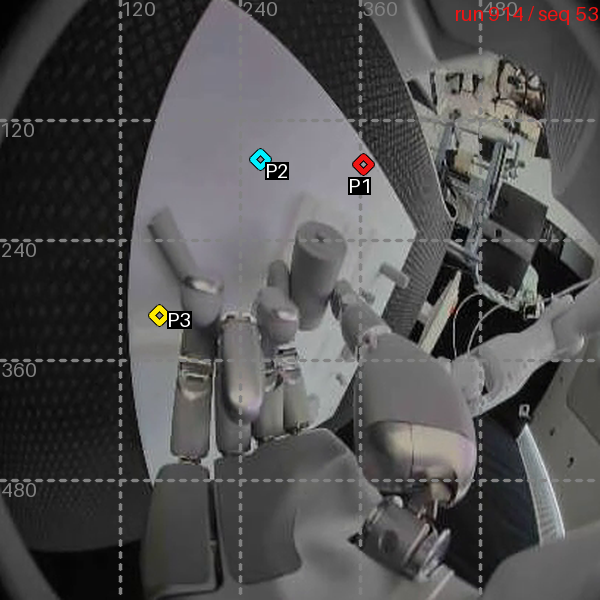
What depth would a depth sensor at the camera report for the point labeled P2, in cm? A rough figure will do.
12cm
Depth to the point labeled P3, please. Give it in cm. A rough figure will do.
12cm
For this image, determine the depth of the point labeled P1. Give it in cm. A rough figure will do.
18cm
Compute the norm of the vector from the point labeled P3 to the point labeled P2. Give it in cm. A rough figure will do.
11cm
